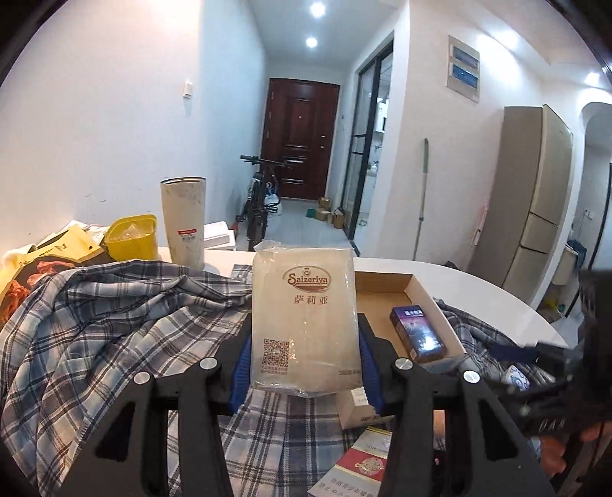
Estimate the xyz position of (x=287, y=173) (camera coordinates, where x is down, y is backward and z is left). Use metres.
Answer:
(-1.471, -3.921, 0.312)

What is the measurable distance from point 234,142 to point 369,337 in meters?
2.43

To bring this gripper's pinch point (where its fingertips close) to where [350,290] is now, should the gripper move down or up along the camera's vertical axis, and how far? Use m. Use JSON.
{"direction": "up", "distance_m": 0.020}

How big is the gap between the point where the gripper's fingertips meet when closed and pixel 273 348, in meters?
0.04

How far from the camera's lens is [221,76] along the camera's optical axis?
4.192 feet

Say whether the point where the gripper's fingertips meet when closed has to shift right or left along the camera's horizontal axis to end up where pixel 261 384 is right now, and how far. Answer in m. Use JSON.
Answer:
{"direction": "left", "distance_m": 0.018}

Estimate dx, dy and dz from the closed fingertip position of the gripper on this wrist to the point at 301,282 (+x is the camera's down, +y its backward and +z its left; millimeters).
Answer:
(-24, 22, 1)

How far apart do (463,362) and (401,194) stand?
54.82 inches

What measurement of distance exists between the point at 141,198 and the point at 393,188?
1426mm

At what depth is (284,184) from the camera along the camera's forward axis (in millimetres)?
3996

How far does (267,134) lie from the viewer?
358.7 cm

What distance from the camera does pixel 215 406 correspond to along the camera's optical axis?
6.0cm

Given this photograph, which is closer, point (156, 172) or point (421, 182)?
point (156, 172)

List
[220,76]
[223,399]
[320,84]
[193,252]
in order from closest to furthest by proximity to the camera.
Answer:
[223,399] < [193,252] < [220,76] < [320,84]

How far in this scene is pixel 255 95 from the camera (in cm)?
245.4

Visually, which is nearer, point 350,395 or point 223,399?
point 223,399

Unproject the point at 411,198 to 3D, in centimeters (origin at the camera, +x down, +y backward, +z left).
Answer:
(-40.1, -145.1, -72.0)

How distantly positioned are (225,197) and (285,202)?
183.0 cm

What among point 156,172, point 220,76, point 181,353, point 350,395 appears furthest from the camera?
point 220,76

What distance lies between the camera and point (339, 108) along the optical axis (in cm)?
329.9

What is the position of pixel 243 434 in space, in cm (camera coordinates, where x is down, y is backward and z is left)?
(16.2, -16.6, 5.8)

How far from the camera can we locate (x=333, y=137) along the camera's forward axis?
12.007ft

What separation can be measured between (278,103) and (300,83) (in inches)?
21.05

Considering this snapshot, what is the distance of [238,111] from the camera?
193.3 cm

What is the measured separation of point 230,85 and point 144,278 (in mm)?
1966

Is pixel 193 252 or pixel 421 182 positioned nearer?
pixel 193 252

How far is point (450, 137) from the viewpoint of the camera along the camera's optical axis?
4.114ft
